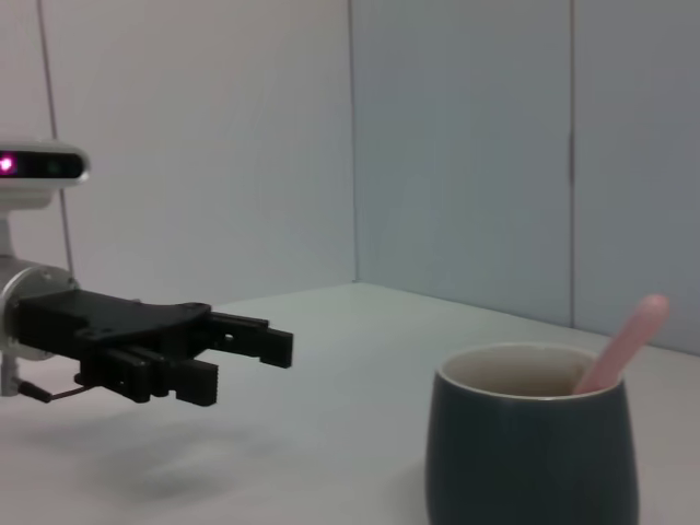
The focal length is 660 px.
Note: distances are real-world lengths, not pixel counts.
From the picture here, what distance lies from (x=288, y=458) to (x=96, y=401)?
0.21 metres

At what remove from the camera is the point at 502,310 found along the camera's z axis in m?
0.80

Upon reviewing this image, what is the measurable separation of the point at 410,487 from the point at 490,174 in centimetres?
49.5

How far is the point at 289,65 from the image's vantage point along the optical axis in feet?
3.09

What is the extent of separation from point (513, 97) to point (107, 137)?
1.607 ft

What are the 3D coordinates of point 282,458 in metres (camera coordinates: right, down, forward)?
(-0.047, 0.123, 0.420)

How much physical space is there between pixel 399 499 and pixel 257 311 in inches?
21.09

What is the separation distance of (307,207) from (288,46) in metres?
0.23

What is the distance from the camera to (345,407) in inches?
19.88

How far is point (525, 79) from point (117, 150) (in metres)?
0.50

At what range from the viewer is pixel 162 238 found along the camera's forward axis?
87.7 centimetres

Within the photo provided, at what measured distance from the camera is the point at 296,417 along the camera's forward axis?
1.601ft

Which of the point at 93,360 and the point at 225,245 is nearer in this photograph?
the point at 93,360

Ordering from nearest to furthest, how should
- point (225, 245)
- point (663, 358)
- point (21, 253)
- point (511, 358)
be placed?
point (511, 358) → point (663, 358) → point (21, 253) → point (225, 245)

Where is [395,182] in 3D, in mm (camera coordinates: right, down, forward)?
(54, -117, 946)

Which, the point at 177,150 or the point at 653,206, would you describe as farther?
the point at 177,150

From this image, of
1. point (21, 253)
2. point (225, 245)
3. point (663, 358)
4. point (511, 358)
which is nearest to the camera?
point (511, 358)

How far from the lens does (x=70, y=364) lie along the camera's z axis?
652 millimetres

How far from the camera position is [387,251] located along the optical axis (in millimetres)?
982

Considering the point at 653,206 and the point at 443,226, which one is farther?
the point at 443,226

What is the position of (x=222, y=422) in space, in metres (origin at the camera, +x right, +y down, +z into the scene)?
(-0.098, 0.115, 0.483)

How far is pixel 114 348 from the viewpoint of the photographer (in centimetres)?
34.3

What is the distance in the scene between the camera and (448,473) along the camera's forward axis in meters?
0.28
